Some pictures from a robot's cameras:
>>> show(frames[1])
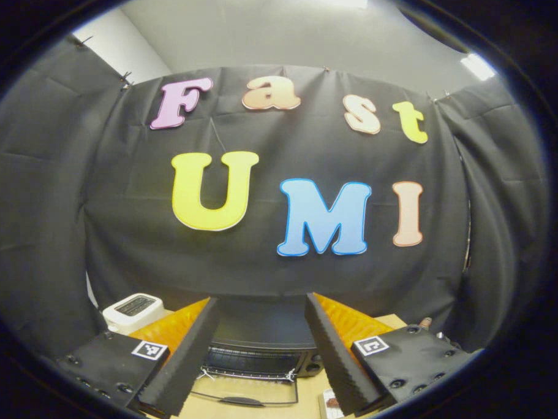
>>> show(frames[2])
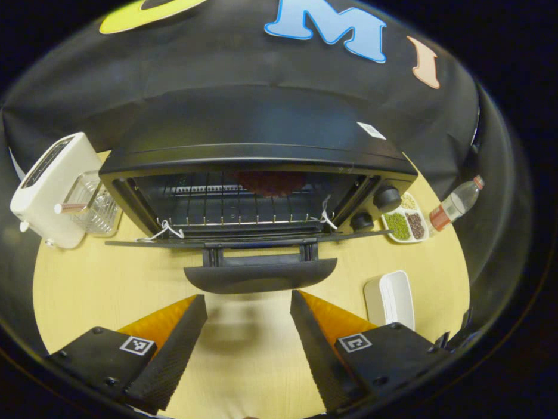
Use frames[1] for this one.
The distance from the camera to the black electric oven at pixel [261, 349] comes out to 32.8 cm.
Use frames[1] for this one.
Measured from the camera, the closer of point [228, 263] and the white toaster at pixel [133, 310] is the white toaster at pixel [133, 310].
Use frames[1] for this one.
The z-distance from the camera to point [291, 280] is 68.6 cm.
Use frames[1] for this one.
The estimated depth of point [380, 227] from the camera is 71.2 cm.
